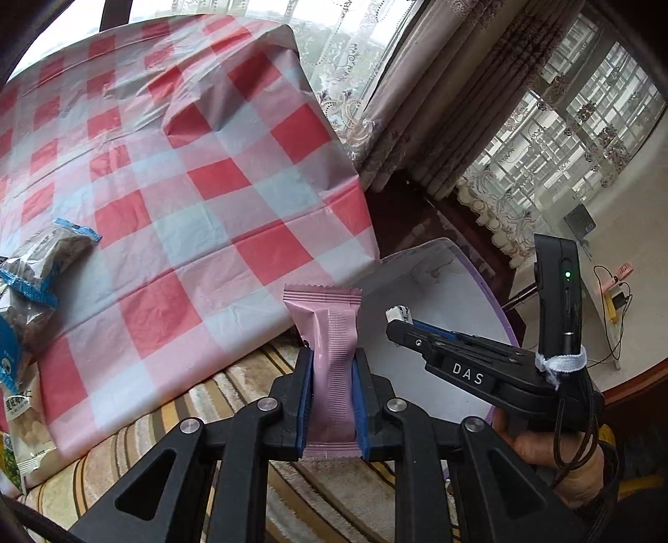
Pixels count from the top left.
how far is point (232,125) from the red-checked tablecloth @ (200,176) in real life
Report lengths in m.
approximately 0.087 m

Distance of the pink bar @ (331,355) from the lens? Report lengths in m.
approximately 0.112 m

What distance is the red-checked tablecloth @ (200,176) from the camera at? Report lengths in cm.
approximately 23.2 cm

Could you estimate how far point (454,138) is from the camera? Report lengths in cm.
approximately 118.1 cm

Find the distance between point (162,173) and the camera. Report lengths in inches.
approximately 8.5 in

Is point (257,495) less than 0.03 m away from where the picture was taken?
no

